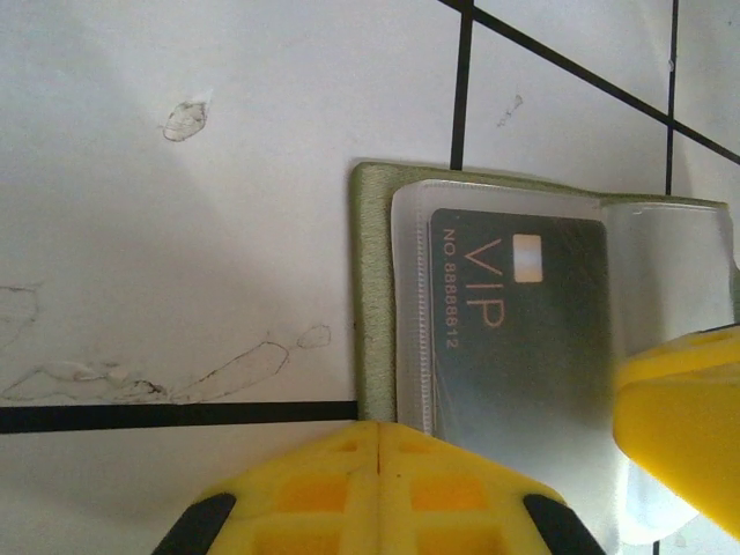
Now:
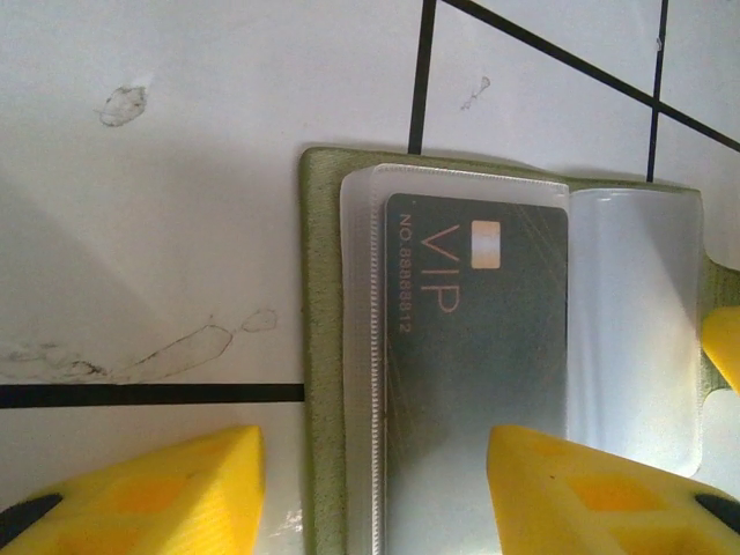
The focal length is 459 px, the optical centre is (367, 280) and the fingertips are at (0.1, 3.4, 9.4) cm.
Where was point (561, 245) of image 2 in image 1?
[600, 258]
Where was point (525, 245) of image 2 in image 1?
[565, 258]
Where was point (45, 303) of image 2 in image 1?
[108, 321]
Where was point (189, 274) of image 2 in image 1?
[247, 290]
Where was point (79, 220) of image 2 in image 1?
[143, 237]
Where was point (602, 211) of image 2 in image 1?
[636, 223]
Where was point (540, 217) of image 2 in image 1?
[578, 231]
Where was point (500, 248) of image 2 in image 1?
[541, 261]
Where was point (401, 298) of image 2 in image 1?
[448, 313]
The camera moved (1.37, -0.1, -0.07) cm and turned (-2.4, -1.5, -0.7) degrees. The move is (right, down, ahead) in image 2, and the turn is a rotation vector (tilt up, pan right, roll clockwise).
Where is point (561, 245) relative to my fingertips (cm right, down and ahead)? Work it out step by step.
Same point in image 1: (600, 258)
Lens distortion: small
With the camera's turn undone = (600, 258) rotated by (2.4, 1.5, 0.7) degrees = (616, 241)
Shift in x = 616 - 561 = 55 px
Pixels from centre = 616 - 367 = 249 px
Depth = (focal length · move right - pixels from centre · move ahead) / shift = (459 · 1.37 - 249 · (-0.07)) / 55 = (628.83 - (-17.43)) / 55 = 646.26 / 55 = 11.8 cm
Right of the camera = (x - centre x) · depth / focal length = (561 - 367) · 11.8 / 459 = 5.0 cm
Down from the camera = (y - centre y) · depth / focal length = (245 - 280) · 11.8 / 459 = -0.9 cm
Offset = (right, down, depth) - fingertips = (5.0, -0.9, 11.8) - (0.1, 3.4, 9.4) = (4.9, -4.3, 2.4) cm
Between the fingers? no
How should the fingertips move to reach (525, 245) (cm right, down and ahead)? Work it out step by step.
Same point in image 1: (565, 258)
Lens distortion: small
With the camera's turn undone = (565, 258) rotated by (2.4, 1.5, 0.7) degrees = (580, 241)
Shift in x = 580 - 525 = 55 px
Pixels from centre = 580 - 367 = 213 px
Depth = (focal length · move right - pixels from centre · move ahead) / shift = (459 · 1.37 - 213 · (-0.07)) / 55 = (628.83 - (-14.91)) / 55 = 643.74 / 55 = 11.7 cm
Right of the camera = (x - centre x) · depth / focal length = (525 - 367) · 11.7 / 459 = 4.0 cm
Down from the camera = (y - centre y) · depth / focal length = (245 - 280) · 11.7 / 459 = -0.9 cm
Offset = (right, down, depth) - fingertips = (4.0, -0.9, 11.7) - (0.1, 3.4, 9.4) = (3.9, -4.3, 2.3) cm
Between the fingers? no
